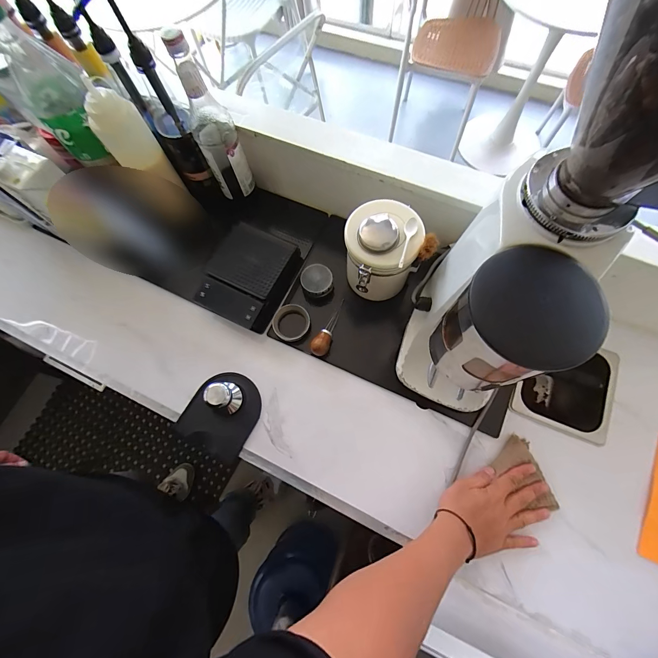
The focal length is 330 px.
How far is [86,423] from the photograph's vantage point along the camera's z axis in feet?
4.426

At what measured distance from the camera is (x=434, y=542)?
0.418 m

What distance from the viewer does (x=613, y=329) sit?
0.582m

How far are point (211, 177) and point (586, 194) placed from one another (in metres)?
0.617

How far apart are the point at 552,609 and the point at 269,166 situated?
34.39 inches

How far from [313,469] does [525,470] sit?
13.40 inches

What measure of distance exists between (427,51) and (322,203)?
1408 millimetres

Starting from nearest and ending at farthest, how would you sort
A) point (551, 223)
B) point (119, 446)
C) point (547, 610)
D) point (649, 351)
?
point (551, 223), point (547, 610), point (649, 351), point (119, 446)

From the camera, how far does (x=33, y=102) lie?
0.525 metres

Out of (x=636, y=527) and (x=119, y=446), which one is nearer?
(x=636, y=527)

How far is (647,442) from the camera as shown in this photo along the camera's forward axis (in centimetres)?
53.5

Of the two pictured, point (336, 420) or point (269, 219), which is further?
point (269, 219)

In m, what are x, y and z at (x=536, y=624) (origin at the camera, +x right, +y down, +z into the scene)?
(0.303, 0.431, 0.476)

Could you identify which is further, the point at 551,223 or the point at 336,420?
the point at 336,420

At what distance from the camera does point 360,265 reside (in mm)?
516

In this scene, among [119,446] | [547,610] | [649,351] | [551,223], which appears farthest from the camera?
[119,446]

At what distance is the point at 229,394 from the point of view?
21.15 inches

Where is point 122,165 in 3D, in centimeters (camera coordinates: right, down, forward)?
(-37.3, -29.5, 58.8)

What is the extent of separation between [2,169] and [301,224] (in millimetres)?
484

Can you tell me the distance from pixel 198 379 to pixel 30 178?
406mm

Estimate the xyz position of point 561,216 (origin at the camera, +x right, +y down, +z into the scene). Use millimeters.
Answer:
(225, -109, 316)

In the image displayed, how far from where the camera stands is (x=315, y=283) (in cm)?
62.5

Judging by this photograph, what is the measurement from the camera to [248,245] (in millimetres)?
614
